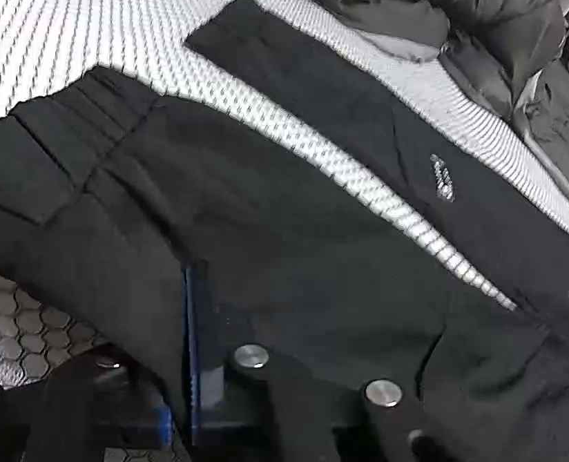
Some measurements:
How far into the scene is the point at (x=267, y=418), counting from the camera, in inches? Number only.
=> 2.9
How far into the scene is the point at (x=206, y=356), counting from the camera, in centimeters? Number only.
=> 8.8
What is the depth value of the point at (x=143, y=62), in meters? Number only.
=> 0.255
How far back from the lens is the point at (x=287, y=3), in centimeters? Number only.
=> 55.5
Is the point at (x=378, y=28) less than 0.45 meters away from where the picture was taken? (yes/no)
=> No
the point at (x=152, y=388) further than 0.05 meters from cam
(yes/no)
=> Yes
